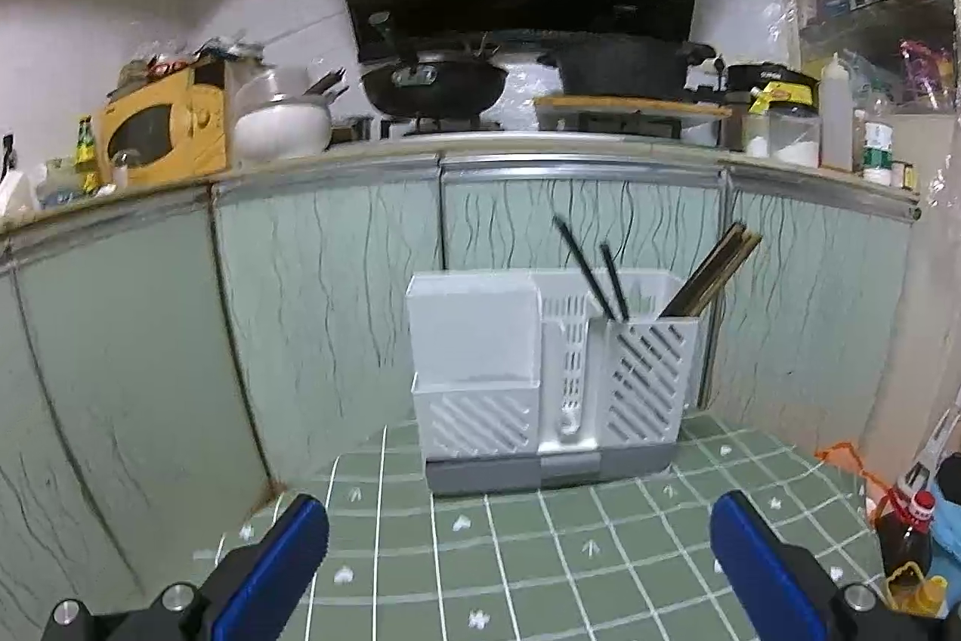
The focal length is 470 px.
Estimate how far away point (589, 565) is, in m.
0.335
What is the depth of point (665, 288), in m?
0.429
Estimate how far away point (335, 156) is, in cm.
65.7
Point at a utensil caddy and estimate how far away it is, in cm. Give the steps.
Pixel: (531, 391)
Edge pixels: (413, 385), (691, 371)
Size in the image = √((691 - 413)² + (385 - 371)²) = 278 px
Real size ≈ 24.0 cm
Depth = focal length × real size / size in the image = 470 × 24.0 / 278 = 40.6 cm
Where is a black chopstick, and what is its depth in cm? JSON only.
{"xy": [564, 231], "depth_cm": 31.1}
